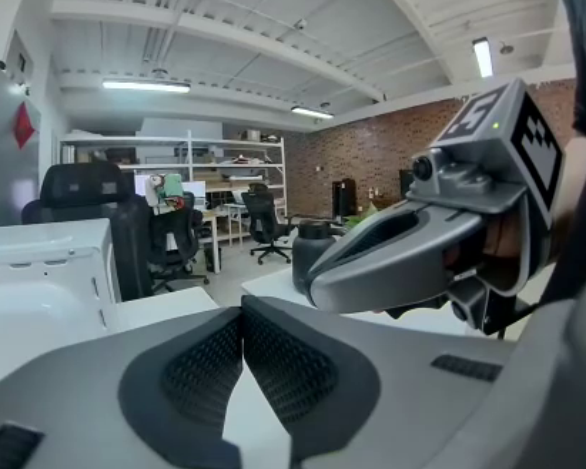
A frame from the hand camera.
From the camera, how far is the spot at (124, 46) in meters?
=> 1.39 m
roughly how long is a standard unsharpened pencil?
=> about 19 cm (7.5 in)
Find the depth of the brick wall seen at (395, 137). Report lengths in meters.
=> 4.22 m
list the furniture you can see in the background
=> office chairs, desks, shelving
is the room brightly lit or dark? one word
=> bright
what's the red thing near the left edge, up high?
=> a red diamond-shaped sign or decoration
